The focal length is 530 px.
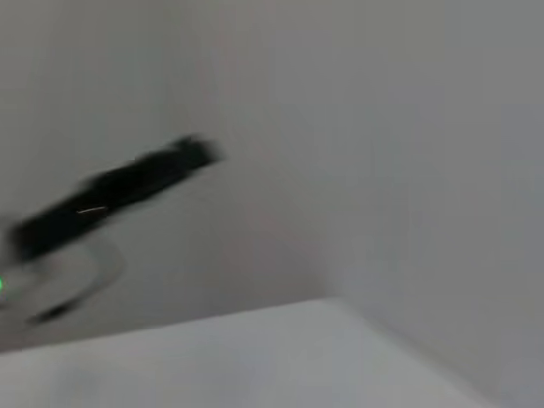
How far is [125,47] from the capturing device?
3.353 feet

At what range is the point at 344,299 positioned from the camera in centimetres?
76.4

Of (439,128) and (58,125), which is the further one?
(58,125)

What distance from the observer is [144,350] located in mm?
656

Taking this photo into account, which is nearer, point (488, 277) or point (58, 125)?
point (488, 277)

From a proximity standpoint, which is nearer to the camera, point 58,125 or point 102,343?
point 102,343

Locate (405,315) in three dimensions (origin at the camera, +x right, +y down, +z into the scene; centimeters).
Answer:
(16.4, 13.7, 65.3)

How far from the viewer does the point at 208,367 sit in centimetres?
60.6

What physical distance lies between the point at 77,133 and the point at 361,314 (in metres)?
0.64

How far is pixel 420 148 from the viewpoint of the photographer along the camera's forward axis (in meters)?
0.57

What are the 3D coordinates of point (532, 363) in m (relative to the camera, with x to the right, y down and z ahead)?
(0.240, 0.147, 0.491)

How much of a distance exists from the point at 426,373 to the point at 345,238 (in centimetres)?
22.5

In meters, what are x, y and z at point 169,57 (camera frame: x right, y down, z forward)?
(-0.201, -0.288, 1.056)

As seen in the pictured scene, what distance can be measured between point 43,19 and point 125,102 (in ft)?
0.65

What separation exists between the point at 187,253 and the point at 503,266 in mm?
708

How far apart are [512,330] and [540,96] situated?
0.726 ft

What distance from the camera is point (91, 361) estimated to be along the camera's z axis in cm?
63.5

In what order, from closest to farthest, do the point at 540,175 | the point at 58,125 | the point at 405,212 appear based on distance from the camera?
the point at 540,175
the point at 405,212
the point at 58,125

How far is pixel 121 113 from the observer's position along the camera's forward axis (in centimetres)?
104.3

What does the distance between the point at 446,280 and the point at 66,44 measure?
2.617 feet

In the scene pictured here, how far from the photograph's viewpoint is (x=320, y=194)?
0.78m

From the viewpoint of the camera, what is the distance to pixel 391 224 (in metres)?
0.65

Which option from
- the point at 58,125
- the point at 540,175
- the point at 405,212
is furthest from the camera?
the point at 58,125
